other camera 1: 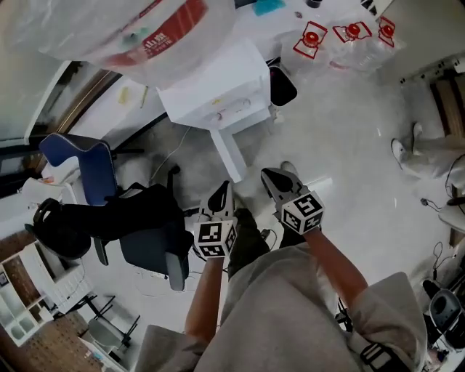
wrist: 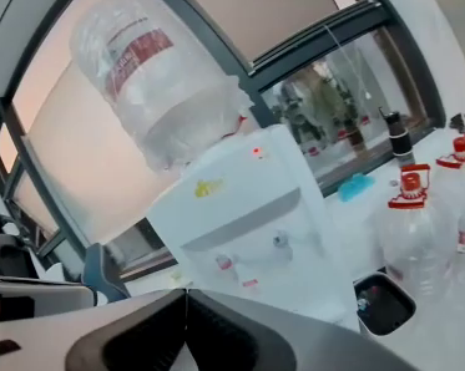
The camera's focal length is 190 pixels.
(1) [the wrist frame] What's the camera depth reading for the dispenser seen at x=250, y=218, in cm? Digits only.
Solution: 31.9
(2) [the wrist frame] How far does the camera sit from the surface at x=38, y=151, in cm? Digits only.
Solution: 115.4
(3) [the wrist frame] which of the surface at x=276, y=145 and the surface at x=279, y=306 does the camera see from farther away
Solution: surface at x=279, y=306
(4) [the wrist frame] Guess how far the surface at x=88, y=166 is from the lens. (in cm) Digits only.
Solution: 114.7
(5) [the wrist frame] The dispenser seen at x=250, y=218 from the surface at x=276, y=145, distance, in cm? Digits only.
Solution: 12.6
